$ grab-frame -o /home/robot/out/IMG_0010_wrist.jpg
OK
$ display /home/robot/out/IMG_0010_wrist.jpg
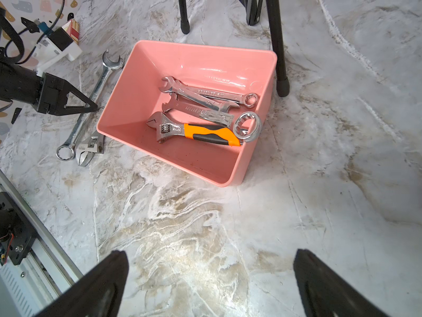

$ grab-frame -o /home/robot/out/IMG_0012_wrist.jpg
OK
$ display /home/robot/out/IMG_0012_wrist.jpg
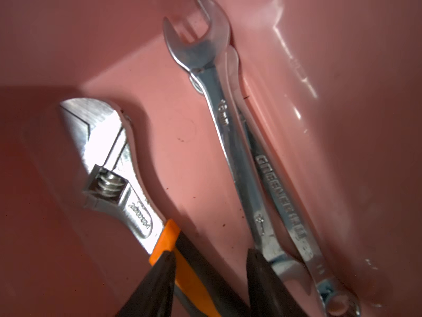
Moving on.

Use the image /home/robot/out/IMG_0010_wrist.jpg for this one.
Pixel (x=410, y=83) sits two hundred eighteen millimetres from the camera.
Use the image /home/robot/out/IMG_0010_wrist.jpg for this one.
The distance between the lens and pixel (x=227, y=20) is three hundred forty-six millimetres.
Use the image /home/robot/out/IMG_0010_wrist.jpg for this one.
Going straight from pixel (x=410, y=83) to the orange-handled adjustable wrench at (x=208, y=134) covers two hundred sixty-four millimetres.
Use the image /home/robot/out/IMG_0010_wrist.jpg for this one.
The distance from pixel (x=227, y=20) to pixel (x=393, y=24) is two hundred fifty-six millimetres.
